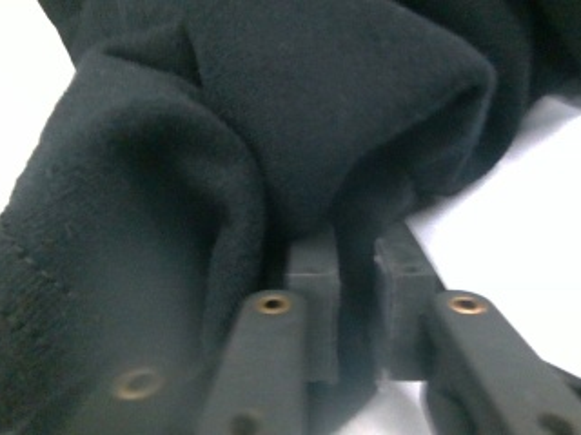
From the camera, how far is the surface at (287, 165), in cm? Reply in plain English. From the lens, the surface at (287, 165) is about 8.5 cm away.
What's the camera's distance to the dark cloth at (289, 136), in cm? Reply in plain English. As far as I can tell, the dark cloth at (289, 136) is 8.4 cm from the camera.
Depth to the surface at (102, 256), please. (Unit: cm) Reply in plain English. Seen from the camera, the surface at (102, 256) lies at a depth of 7.7 cm.
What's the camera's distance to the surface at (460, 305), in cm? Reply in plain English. Looking through the camera, the surface at (460, 305) is about 6.7 cm away.
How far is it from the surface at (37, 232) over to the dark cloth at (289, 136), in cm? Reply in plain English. A straight line from the surface at (37, 232) to the dark cloth at (289, 136) would be 5.1 cm long.
